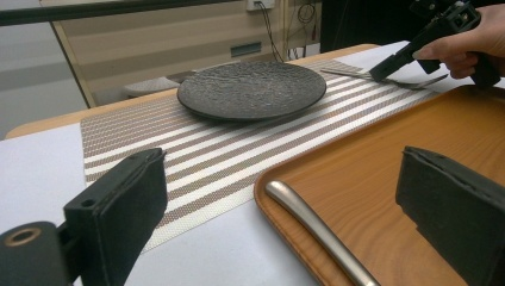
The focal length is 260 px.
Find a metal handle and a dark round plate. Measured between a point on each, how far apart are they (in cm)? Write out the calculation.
Metal handle: at (282, 193), depth ≈ 20.7 cm
Dark round plate: at (255, 91), depth ≈ 38.2 cm
Gap across the image ≈ 11.9 cm
Depth gap = 38.2 − 20.7 = 17.5 cm
Total distance = √(gap across the image² + depth gap²) = √(11.9² + 17.5²) = 21.2 cm
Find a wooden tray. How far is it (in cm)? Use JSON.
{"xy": [342, 175], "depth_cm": 22.8}
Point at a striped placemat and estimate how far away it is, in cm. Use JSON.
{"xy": [219, 151], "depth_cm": 27.0}
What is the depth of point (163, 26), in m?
1.274
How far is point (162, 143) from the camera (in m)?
0.290
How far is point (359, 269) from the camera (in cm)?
15.0
